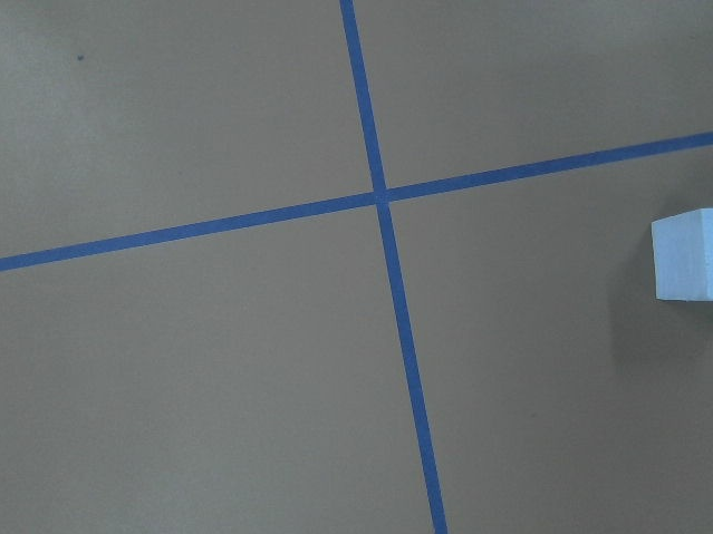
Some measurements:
Input: What distance separates the spot at pixel (683,148) from the camera?
Options: 136.3 centimetres | 21.2 centimetres | 39.4 centimetres | 73.3 centimetres
Output: 39.4 centimetres
Input: What's the distance from my viewpoint to the spot at pixel (275,40)?
Options: 86.8 centimetres | 42.9 centimetres
Output: 42.9 centimetres
Input: What's the depth to the spot at pixel (166,251)?
Options: 42.7 centimetres | 28.0 centimetres
Output: 42.7 centimetres
Input: From where this photo was taken, how far away is the spot at pixel (333,219)?
Options: 23.2 centimetres | 41.6 centimetres | 133.6 centimetres | 74.6 centimetres
Output: 41.6 centimetres
Input: Estimate how far the spot at pixel (333,219) lies from the spot at pixel (683,148) in the physical scene.
Options: 27.2 centimetres | 12.6 centimetres
Output: 27.2 centimetres
Input: Along the viewing direction, how far away is the spot at pixel (410,147)?
Options: 89.5 centimetres | 19.1 centimetres | 193.6 centimetres | 41.4 centimetres
Output: 41.4 centimetres
